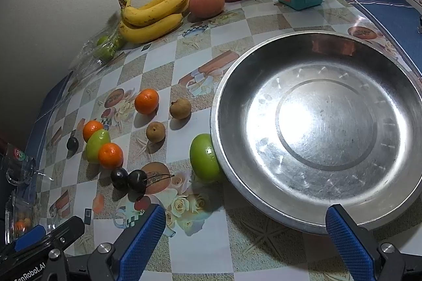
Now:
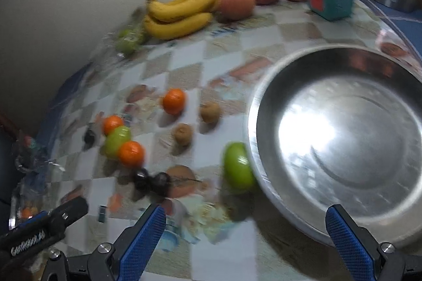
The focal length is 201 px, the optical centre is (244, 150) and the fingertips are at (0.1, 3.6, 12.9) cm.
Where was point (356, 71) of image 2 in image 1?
[322, 55]
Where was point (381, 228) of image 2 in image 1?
[358, 210]
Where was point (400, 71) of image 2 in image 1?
[369, 52]
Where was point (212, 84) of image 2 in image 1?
[183, 81]
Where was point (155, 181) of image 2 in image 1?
[133, 179]
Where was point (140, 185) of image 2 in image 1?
[119, 184]
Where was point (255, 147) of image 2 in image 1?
[220, 137]
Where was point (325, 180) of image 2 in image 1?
[295, 166]
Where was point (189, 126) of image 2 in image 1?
[162, 124]
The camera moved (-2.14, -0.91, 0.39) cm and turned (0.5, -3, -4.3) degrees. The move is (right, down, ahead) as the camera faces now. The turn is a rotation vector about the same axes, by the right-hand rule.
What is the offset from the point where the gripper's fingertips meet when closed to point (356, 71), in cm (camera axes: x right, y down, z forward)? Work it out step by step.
Same point in image 1: (322, 55)
Lens distortion: too large to triangulate
Depth by eye ~ 21.6 cm
Right of the camera ~ 14.5 cm
Down from the camera ~ -10.2 cm
Offset = (right, down, depth) - fingertips = (14.5, -10.2, 21.6) - (0.1, 3.6, 12.9) = (14.4, -13.8, 8.7) cm
Between the fingers? no
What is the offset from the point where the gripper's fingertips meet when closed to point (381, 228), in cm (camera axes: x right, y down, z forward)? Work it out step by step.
Same point in image 1: (358, 210)
Lens distortion: too large to triangulate
Depth by eye ~ 13.8 cm
Right of the camera ~ 12.2 cm
Down from the camera ~ 7.0 cm
Offset = (right, down, depth) - fingertips = (12.2, 7.0, 13.8) - (0.1, 3.6, 12.9) = (12.1, 3.4, 0.9) cm
Between the fingers? no
